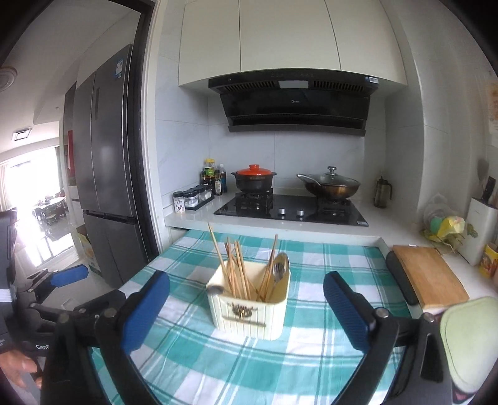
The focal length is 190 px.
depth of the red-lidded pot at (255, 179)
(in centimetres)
99.2 centimetres
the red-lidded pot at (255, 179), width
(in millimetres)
203 millimetres
